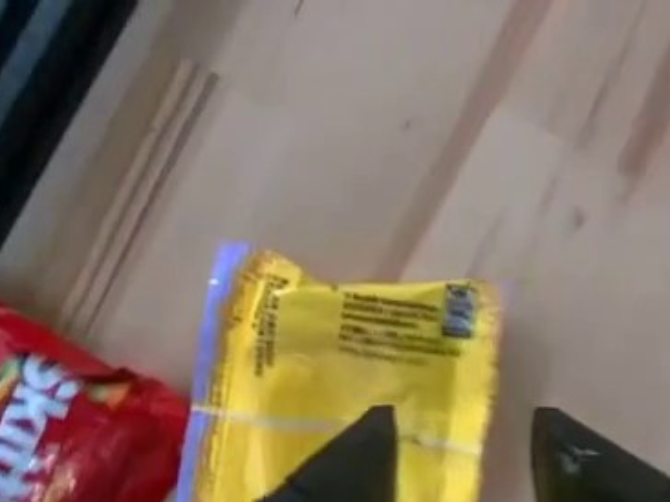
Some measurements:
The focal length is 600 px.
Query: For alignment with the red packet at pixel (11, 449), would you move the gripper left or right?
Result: Left
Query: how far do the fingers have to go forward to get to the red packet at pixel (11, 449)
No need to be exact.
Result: ~1 in
